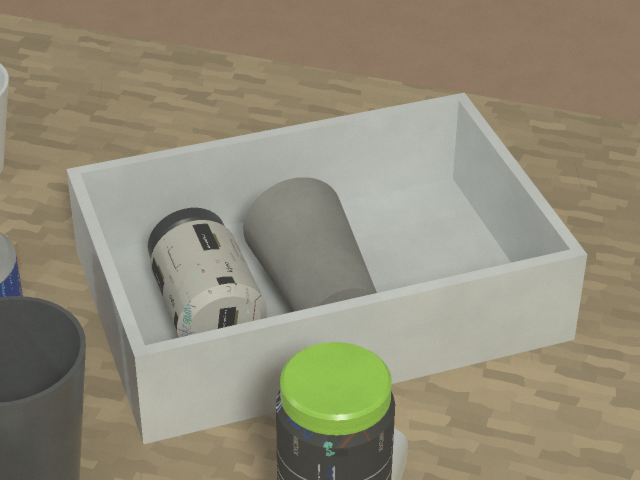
Input: Give the 3D distance separating the cup seen at (306,244) and the jar seen at (202,273). Report lengths in cm. Reply in plain English.
Output: My estimate is 7.2 centimetres.
Input: Distance from the point at (269,123) to the point at (491,226) in cm? Reply in plain English.
Output: It comes to 22.1 centimetres.
Input: Range to the jar seen at (202,273) in cm? Reply in plain English.
Output: About 97.6 centimetres from the camera.
Input: From this vantage point, how far off is the point at (349,388) in cm? Reply in plain English.
Output: Roughly 78.6 centimetres from the viewpoint.
Input: how far away is the point at (349,388) from the point at (513,219)
Report lengths in cm. Reply in plain English.
Output: I get 31.3 centimetres.
Input: What distance is the cup seen at (306,244) from the camera at in cm? Reply in plain English.
Output: The depth is 99.4 centimetres.
